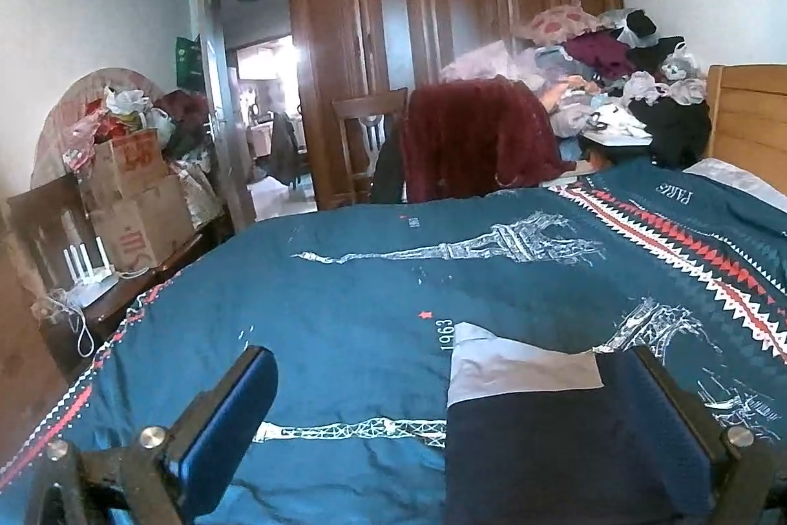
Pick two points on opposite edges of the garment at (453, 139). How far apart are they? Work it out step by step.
Real span: about 63.2 cm
Endpoints: (401, 147), (551, 127)
Span in pixels = sqrt((551 - 401)^2 + (147 - 127)^2) = 151 px
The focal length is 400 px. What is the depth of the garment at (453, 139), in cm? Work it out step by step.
Depth = focal length * real span / span in pixels = 400 * 63.2 / 151 = 167.4 cm
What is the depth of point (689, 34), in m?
1.352
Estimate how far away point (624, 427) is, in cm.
41.5
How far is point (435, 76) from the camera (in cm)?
199.8
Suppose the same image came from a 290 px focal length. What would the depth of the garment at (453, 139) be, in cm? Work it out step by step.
Depth = focal length * real span / span in pixels = 290 * 63.2 / 151 = 121.4 cm
